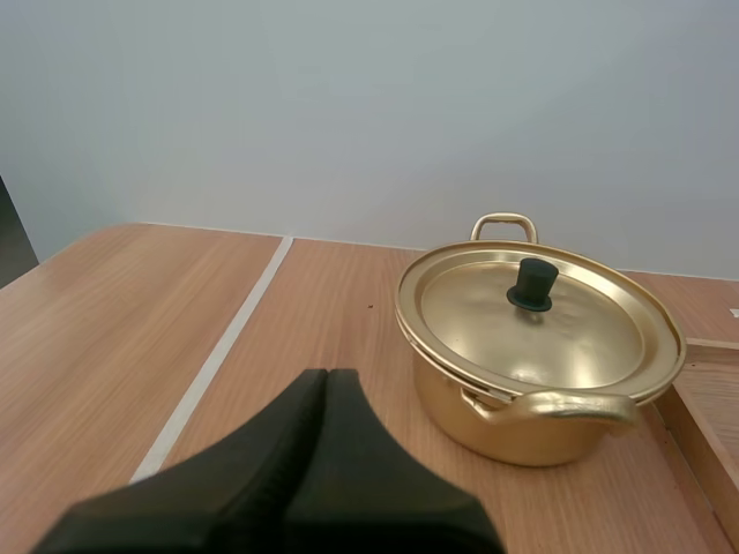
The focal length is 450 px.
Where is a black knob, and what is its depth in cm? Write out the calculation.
Location: (537, 274)
Edges: (526, 309), (542, 259)
Span in the image = sqrt((542 - 526)**2 + (309 - 259)**2) = 52 px
True span ~ 3.1 cm
Distance = focal length * true span / span in the image = 450 * 3.1 / 52 = 26.8 cm
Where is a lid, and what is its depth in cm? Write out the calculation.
Location: (522, 317)
Edges: (422, 256), (655, 394)
Span in the image = sqrt((655 - 422)**2 + (394 - 256)**2) = 271 px
True span ~ 16.7 cm
Distance = focal length * true span / span in the image = 450 * 16.7 / 271 = 27.7 cm
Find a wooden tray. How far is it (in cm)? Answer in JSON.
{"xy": [699, 409], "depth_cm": 27.7}
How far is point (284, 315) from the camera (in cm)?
37.8
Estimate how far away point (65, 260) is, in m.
0.435
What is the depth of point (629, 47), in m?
0.376
